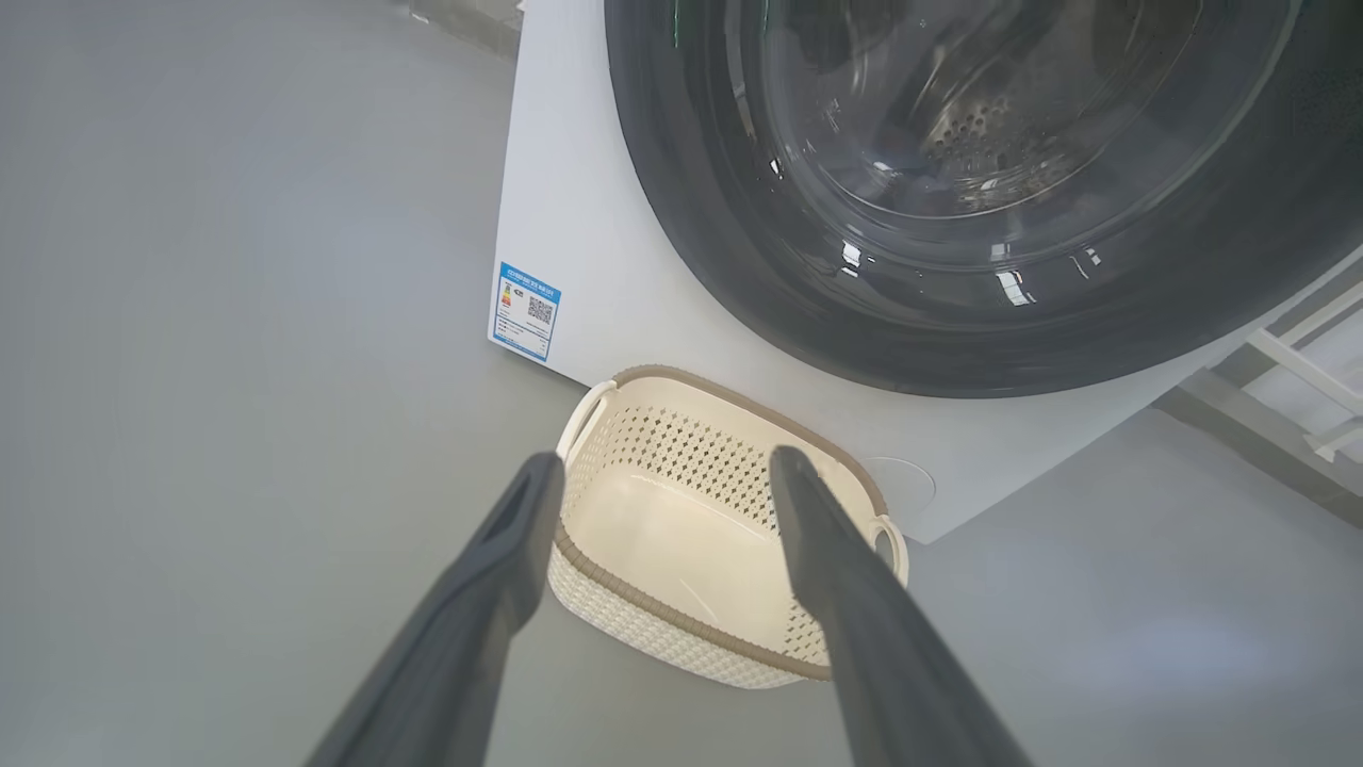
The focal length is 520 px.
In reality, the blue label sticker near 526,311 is 6.5cm wide.
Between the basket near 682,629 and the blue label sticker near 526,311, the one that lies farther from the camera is the blue label sticker.
